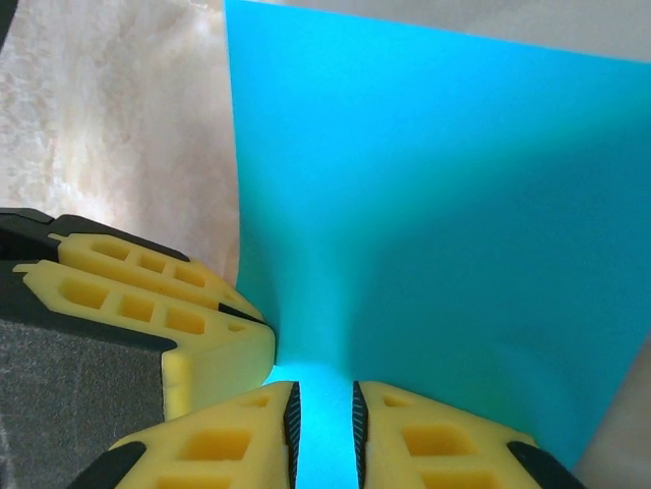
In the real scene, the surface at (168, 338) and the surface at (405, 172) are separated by 2.5 in, point to point.
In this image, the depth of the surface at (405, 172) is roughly 3.2 in.
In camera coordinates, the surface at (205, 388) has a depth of 3.7 in.
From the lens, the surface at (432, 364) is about 3.2 in away.
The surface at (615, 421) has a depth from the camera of 2.5 in.
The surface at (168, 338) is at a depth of 3.5 in.
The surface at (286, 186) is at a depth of 4.3 in.
